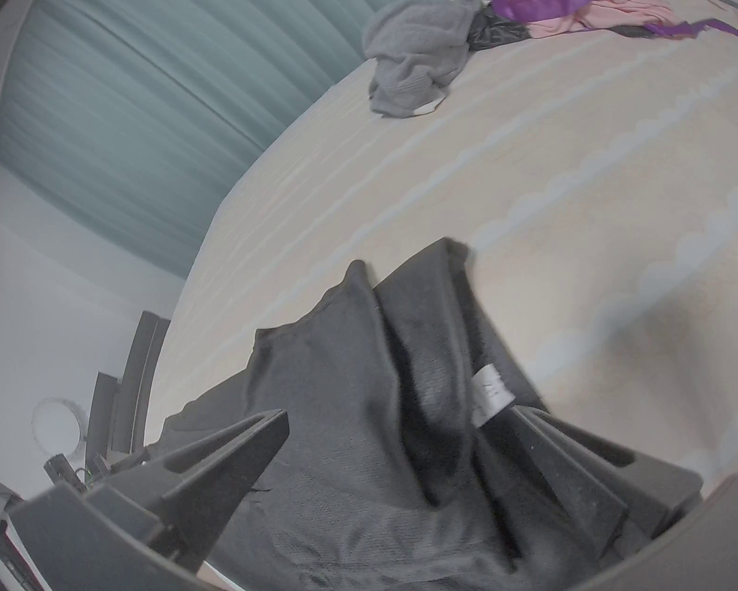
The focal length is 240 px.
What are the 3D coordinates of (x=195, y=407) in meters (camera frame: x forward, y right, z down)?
(0.271, -0.233, 0.147)

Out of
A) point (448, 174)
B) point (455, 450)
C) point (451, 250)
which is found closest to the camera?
point (455, 450)

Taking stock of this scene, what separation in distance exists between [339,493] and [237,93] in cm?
167.9

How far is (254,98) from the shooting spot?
106.1 cm

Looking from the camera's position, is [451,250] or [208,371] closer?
[451,250]

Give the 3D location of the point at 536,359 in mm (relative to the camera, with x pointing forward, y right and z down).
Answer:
(91, 74, 29)

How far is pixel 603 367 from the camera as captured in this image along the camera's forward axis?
0.233 feet

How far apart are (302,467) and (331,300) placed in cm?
11.7

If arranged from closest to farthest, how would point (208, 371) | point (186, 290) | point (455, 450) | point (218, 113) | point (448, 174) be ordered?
point (455, 450) → point (448, 174) → point (208, 371) → point (186, 290) → point (218, 113)

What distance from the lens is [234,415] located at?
20.7 cm

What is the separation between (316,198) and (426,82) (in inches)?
7.69

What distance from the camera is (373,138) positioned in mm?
285

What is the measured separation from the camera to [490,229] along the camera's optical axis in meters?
0.131

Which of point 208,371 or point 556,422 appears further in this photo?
point 208,371

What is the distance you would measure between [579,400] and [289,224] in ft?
1.158

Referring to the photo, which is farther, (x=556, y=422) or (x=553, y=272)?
(x=553, y=272)

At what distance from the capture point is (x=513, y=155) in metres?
0.139

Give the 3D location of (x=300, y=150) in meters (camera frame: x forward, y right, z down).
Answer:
(0.519, -0.169, -0.342)

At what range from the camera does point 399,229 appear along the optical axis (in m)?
0.181

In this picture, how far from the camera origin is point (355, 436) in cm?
11.8

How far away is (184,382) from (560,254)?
1.923ft

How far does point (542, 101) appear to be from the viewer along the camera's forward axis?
138mm

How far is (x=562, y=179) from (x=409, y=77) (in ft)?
0.694
